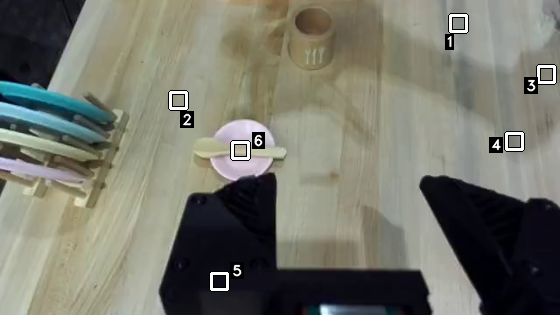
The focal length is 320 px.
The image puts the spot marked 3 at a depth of 411 mm.
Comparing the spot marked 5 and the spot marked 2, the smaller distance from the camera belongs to the spot marked 5.
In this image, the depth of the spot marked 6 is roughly 379 mm.
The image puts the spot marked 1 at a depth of 446 mm.
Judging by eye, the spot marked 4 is 382 mm from the camera.
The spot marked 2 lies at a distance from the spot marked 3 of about 480 mm.
